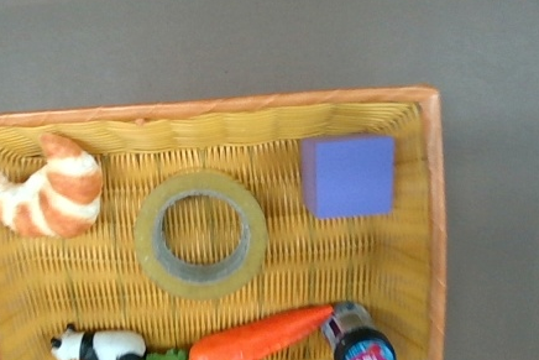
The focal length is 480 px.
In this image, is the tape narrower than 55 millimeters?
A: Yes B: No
B: No
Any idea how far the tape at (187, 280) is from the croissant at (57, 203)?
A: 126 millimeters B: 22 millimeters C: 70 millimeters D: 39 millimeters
A: 126 millimeters
